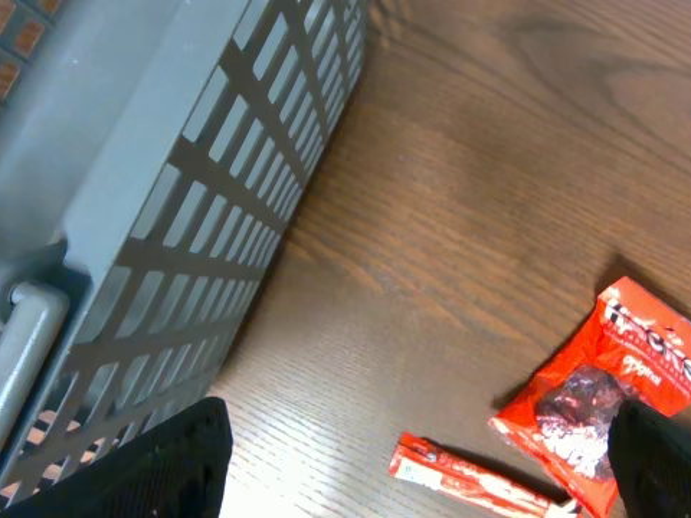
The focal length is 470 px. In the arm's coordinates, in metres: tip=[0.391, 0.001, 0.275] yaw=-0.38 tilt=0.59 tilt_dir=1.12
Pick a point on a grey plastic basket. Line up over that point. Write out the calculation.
Grey plastic basket: at (143, 163)
Going straight down, the gripper lands at: (397, 348)
Offset right in the image: about -0.069 m
Offset up in the image: about 0.060 m
Image right, in the arm's axes = (cos(yaw), sin(yaw)) = (cos(-0.38), sin(-0.38)) = (0.929, -0.371)
Image up, in the arm's axes = (-sin(yaw), cos(yaw)) = (0.371, 0.929)
Move = offset right * image right + offset up * image up = -0.069 * (0.929, -0.371) + 0.060 * (0.371, 0.929) = (-0.042, 0.081) m
New position = tip + move = (0.391, 0.001) + (-0.042, 0.081) = (0.349, 0.082) m
Distance to move = sqrt((-0.042)^2 + 0.081^2) = 0.091 m
Lined up before the move (within 0.02 m)? 0.091 >= 0.02, so no
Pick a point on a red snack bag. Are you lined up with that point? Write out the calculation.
Red snack bag: at (638, 354)
Going straight down, the gripper lands at: (397, 348)
Offset right in the image: about 0.179 m
Offset up in the image: about -0.002 m
Image right, in the arm's axes = (cos(yaw), sin(yaw)) = (cos(-0.38), sin(-0.38)) = (0.929, -0.371)
Image up, in the arm's axes = (-sin(yaw), cos(yaw)) = (0.371, 0.929)
Move = offset right * image right + offset up * image up = 0.179 * (0.929, -0.371) + (-0.002) * (0.371, 0.929) = (0.166, -0.068) m
New position = tip + move = (0.391, 0.001) + (0.166, -0.068) = (0.557, -0.067) m
Distance to move = sqrt(0.166^2 + (-0.068)^2) = 0.179 m
Lined up (within 0.02 m)? 0.179 >= 0.02, so no
